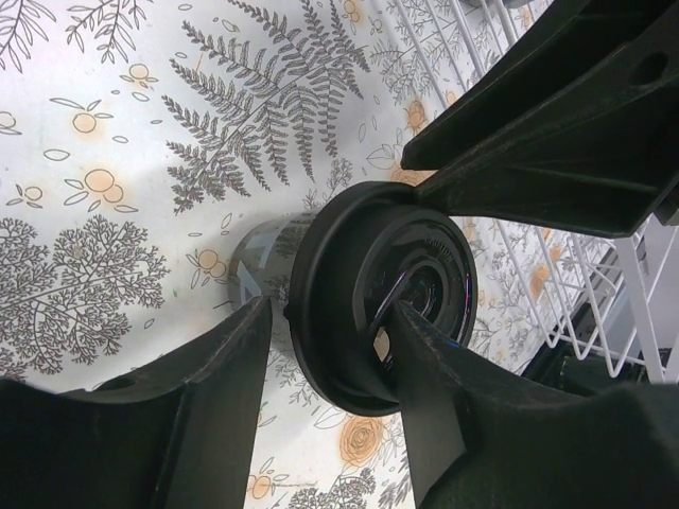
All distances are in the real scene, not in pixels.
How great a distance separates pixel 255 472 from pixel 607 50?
25.6cm

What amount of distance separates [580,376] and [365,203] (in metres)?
0.407

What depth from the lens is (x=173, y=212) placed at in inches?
7.79

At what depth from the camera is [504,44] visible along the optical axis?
0.361 meters

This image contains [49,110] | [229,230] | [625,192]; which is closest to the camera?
[625,192]

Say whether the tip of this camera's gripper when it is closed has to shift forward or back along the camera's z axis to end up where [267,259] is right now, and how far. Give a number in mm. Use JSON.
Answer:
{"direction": "forward", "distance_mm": 46}

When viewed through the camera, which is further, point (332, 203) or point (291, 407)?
point (291, 407)

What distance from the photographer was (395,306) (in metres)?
0.134

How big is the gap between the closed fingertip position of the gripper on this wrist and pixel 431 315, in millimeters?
41

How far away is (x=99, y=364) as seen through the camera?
18.2cm

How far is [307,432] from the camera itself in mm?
255

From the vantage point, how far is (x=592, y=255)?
0.510m

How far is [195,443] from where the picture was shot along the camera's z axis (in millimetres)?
70

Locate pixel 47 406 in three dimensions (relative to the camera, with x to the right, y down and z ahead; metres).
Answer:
(-0.027, 0.014, 0.038)

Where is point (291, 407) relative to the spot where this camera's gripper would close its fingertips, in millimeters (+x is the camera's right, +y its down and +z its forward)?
(-22, 71, 98)

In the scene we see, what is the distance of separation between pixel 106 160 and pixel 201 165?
4.2cm

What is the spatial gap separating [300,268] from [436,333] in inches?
1.93

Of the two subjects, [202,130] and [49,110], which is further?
[202,130]

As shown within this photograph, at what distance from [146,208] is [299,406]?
0.143 metres

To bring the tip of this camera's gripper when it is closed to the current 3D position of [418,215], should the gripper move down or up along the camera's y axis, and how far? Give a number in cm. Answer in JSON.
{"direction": "up", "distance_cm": 3.3}

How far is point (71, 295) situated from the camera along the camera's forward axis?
0.571ft

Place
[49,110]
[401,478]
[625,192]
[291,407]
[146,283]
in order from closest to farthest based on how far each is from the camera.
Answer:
[625,192], [49,110], [146,283], [291,407], [401,478]

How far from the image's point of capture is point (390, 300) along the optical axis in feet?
0.452

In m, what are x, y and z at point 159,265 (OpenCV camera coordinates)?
(-0.081, 0.003, 0.196)

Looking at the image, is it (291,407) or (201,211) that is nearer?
(201,211)

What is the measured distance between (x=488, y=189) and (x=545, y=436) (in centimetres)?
11.9

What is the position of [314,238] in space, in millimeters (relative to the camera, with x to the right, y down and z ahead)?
(-5, -7, 136)
